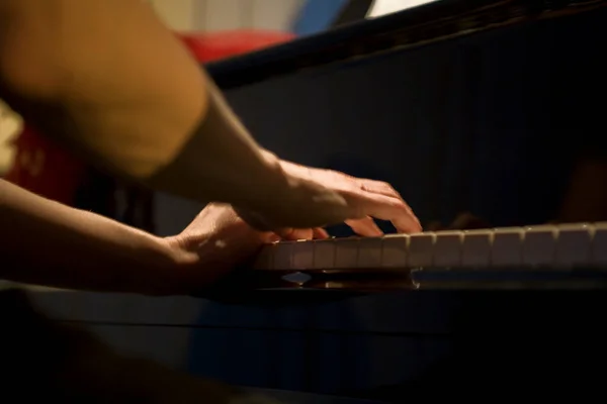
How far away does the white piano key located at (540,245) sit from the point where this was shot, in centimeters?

72.7 cm

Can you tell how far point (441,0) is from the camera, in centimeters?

89.3 cm

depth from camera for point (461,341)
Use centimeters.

82.7 cm

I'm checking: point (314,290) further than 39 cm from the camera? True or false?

True

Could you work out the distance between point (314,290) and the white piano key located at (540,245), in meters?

0.246 m

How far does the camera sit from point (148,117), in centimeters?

67.3 cm

